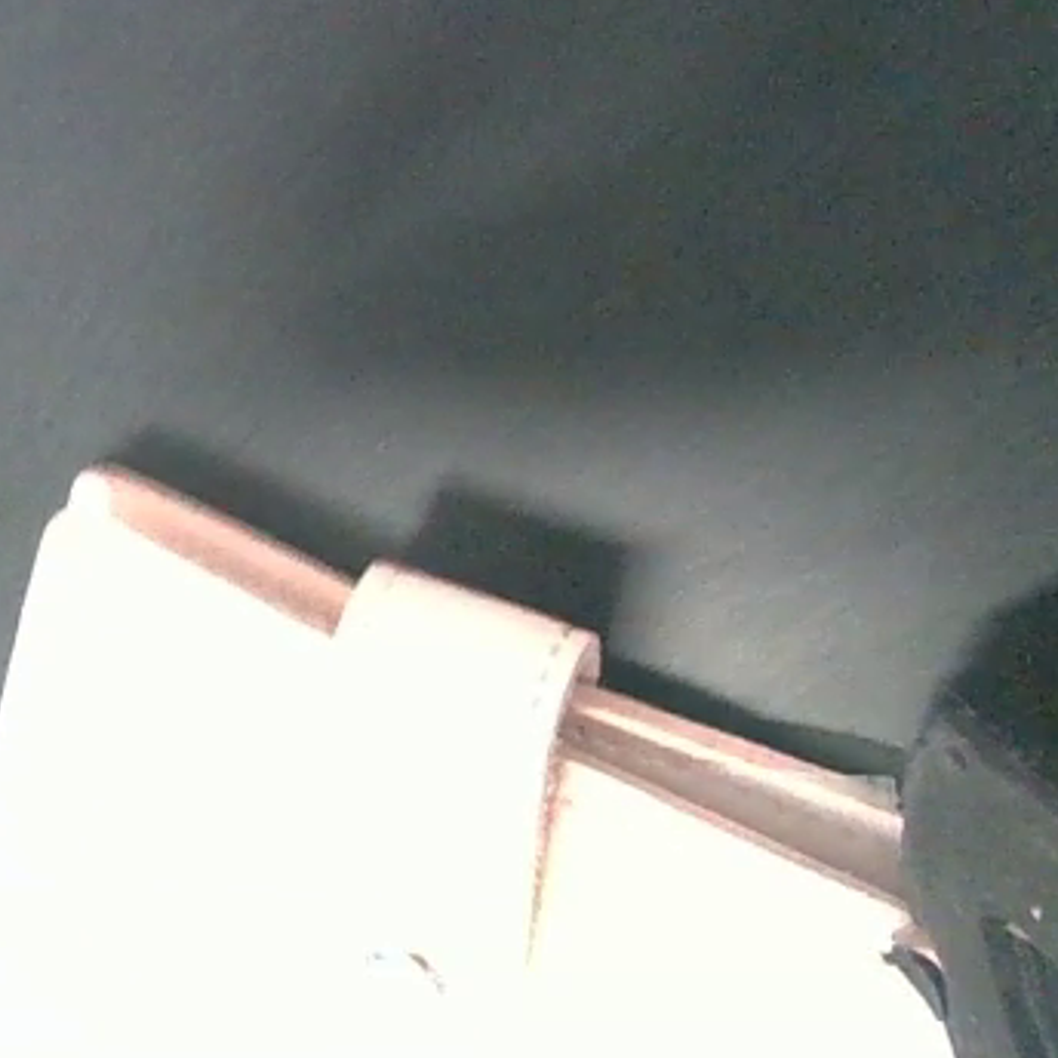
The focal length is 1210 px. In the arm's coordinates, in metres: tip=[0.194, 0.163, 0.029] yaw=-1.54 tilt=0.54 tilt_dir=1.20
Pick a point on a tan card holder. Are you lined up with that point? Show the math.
Tan card holder: at (376, 881)
Spot straight below the gripper: (450, 723)
Error right in the picture ≈ -0.008 m
Error up in the picture ≈ -0.019 m
Picture right, in the arm's axes = (cos(yaw), sin(yaw)) = (cos(-1.54), sin(-1.54)) = (0.031, -1.000)
Picture up, in the arm's axes = (-sin(yaw), cos(yaw)) = (1.000, 0.031)
Move = error right × picture right + error up × picture up = -0.008 × (0.031, -1.000) + (-0.019) × (1.000, 0.031) = (-0.019, 0.007) m
New position = tip + move = (0.194, 0.163) + (-0.019, 0.007) = (0.175, 0.170) m
Distance to move = √((-0.019)² + 0.007²) = 0.02025 m
Lined up (within 0.02 m)? 0.02025 ≥ 0.02, so no
